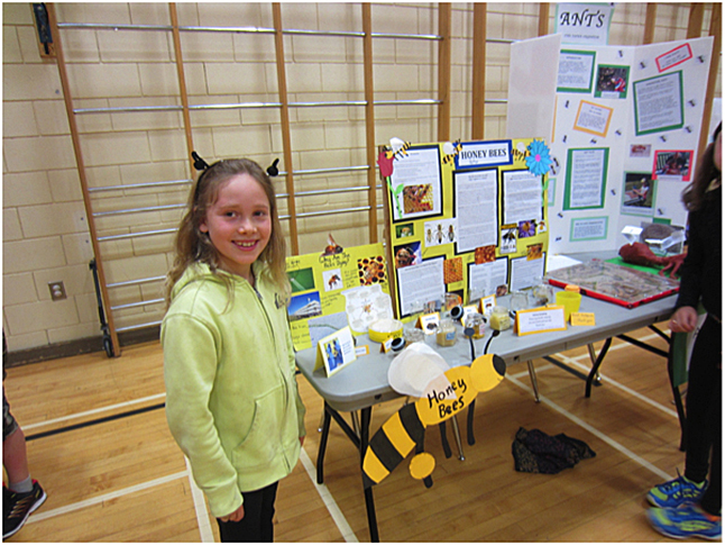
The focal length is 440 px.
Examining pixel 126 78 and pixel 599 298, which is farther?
pixel 126 78

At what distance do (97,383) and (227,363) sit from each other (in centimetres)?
214

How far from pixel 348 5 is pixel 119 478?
3154mm

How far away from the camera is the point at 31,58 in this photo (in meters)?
2.58

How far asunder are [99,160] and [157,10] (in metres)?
0.99

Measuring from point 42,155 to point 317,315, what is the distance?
2.38m

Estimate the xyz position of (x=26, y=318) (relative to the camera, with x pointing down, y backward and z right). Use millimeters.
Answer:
(300, -2875, -2189)

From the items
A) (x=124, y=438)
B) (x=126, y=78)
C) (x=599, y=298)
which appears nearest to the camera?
(x=599, y=298)

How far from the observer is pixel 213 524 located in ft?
5.24

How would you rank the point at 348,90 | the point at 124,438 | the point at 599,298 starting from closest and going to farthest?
the point at 599,298
the point at 124,438
the point at 348,90

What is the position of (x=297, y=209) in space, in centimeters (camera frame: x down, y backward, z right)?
(-47, -333, -49)

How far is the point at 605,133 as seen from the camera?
2.29m

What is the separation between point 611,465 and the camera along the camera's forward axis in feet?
5.92

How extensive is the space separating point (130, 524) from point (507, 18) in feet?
13.7

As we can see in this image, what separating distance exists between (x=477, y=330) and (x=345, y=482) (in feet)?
2.82

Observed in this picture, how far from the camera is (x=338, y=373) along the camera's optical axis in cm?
129

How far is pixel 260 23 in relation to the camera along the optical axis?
9.62ft

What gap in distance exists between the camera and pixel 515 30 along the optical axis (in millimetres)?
3703

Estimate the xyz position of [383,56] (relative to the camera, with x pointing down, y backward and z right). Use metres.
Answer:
(-1.62, -3.31, 0.16)

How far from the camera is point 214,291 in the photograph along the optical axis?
3.13 ft

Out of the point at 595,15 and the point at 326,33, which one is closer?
the point at 595,15

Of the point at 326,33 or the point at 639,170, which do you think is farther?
the point at 326,33

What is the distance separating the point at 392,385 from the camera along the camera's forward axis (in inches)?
47.6
